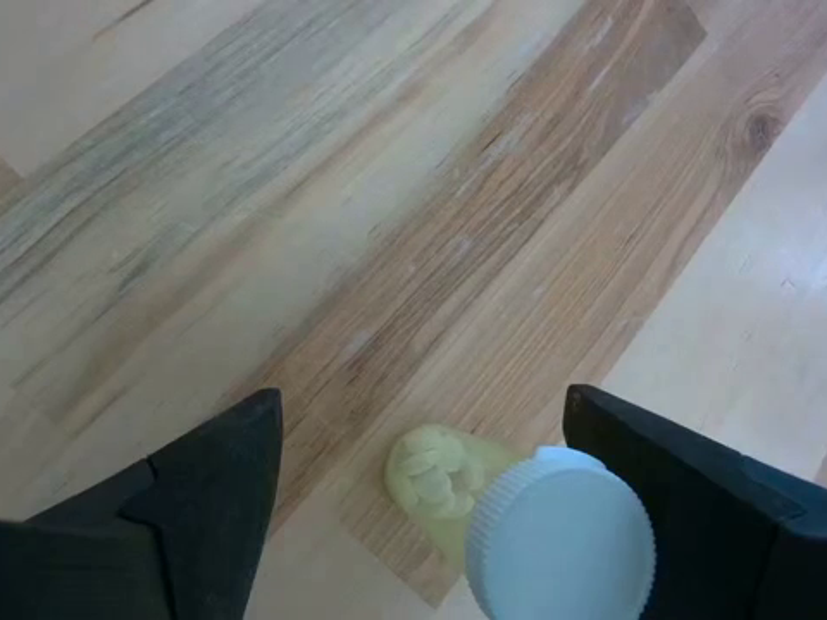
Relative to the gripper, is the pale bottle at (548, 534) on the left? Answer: No
